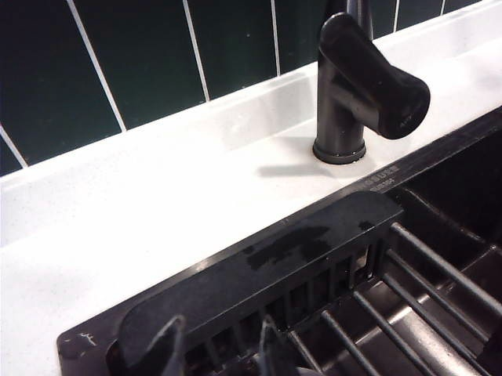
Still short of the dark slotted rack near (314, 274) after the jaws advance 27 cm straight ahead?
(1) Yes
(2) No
(2) No

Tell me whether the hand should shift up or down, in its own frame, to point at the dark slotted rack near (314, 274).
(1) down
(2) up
(1) down

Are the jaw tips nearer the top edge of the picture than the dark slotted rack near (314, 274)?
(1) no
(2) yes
(1) no

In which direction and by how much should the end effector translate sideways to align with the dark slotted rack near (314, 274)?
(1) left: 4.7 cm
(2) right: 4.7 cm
(2) right: 4.7 cm

